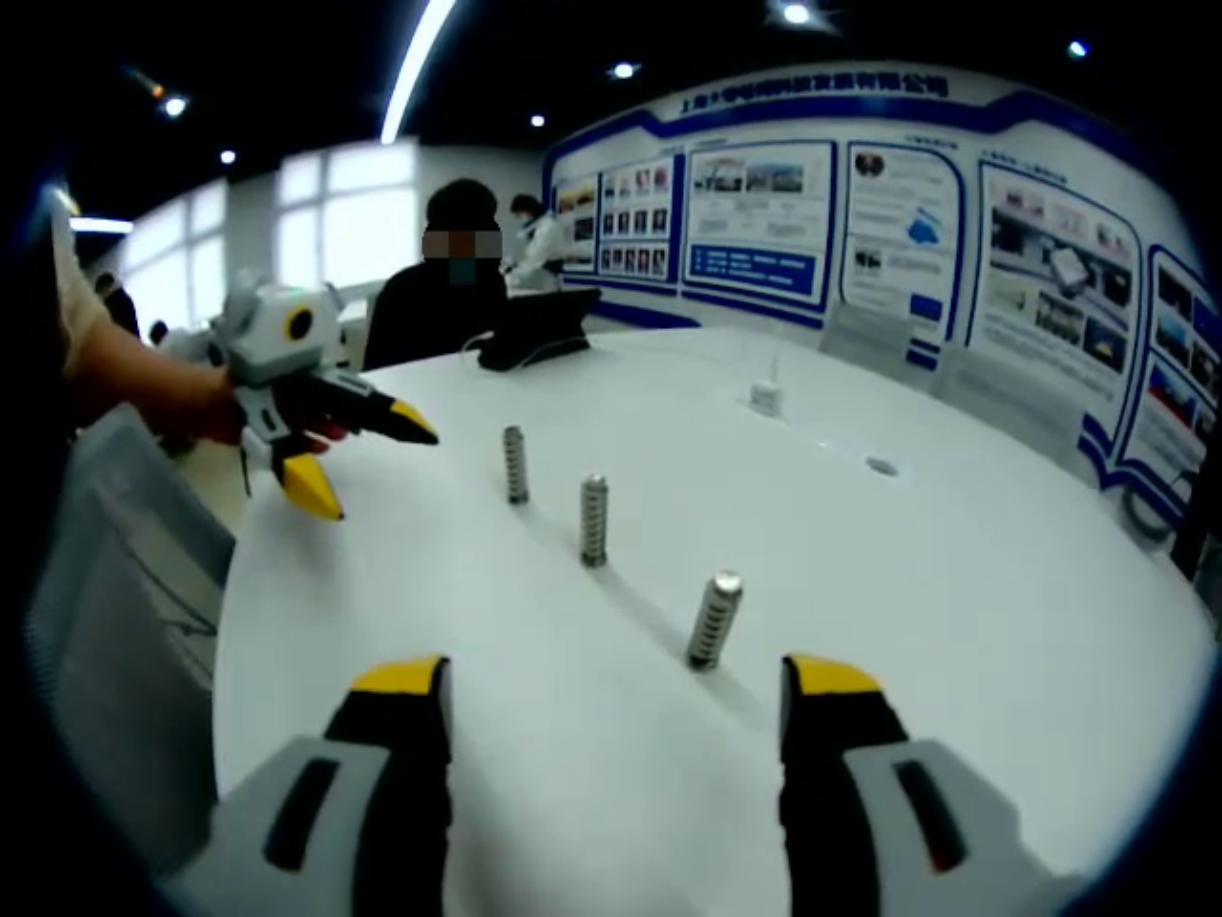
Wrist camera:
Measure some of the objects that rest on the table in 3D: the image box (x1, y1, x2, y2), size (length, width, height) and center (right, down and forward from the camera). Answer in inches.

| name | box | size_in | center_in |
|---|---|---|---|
| metal spring | [687, 571, 743, 669] | [0.6, 0.3, 2.3] | [1.7, 2.9, 6.4] |

